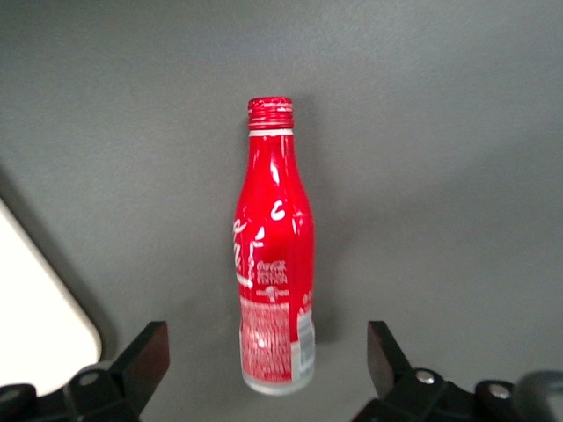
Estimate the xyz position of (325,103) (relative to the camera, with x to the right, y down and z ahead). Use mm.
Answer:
(27, -73, 228)

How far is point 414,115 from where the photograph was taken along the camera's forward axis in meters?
0.230

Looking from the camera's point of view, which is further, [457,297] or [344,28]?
[457,297]

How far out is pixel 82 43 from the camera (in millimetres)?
220

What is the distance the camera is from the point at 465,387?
0.273 meters

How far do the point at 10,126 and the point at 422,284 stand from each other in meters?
0.314

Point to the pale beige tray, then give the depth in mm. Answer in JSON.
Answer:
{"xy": [40, 303], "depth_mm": 252}

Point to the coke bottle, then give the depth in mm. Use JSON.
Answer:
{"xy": [274, 264], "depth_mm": 199}

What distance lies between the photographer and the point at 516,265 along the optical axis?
0.830ft

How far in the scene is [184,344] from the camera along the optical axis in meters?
0.263

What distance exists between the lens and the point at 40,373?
0.868 feet

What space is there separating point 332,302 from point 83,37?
0.825 ft

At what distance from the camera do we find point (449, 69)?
0.225 metres

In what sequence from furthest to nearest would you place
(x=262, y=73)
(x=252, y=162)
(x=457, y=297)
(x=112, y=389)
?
(x=457, y=297) → (x=262, y=73) → (x=252, y=162) → (x=112, y=389)

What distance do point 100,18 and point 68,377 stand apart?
26.6 centimetres

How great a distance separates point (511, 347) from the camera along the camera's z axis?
0.267m

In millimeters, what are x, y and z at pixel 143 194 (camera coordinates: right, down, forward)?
(-101, -12, 240)

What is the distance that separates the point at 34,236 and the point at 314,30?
245 millimetres
